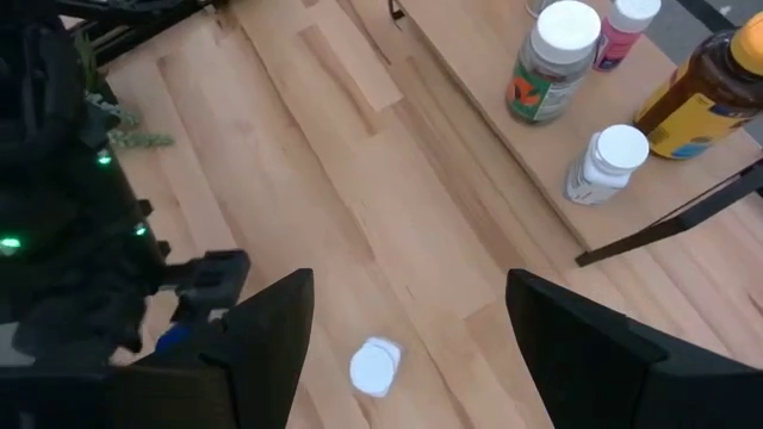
Q1. left or right of the jaws: the colourful label at (703,120)
A1. right

Q2. Please say if the white bottle at (615,154) is on the left or right of the tool.
A2. right

Q3. how far ahead along the gripper direction is the white bottle at (615,154)
A3. 0.215 m

Q4. Where is the colourful label at (703,120) vertically relative to where my hand is pointing, in the wrist camera image?
A4. up by 0.018 m

Q5. With 0.3 m more along my pointing direction, would I still be short of the colourful label at (703,120)?
A5. no

